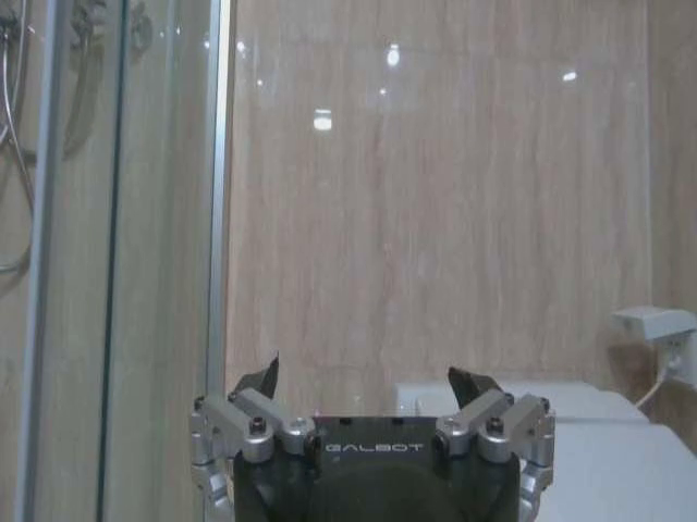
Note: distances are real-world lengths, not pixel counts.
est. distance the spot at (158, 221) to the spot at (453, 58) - 71.1 cm
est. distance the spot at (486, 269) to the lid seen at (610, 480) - 40.9 cm
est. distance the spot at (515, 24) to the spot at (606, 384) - 68.6 cm
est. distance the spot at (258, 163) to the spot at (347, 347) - 36.4 cm
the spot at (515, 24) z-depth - 86.6 cm
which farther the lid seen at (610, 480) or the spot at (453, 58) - The spot at (453, 58)
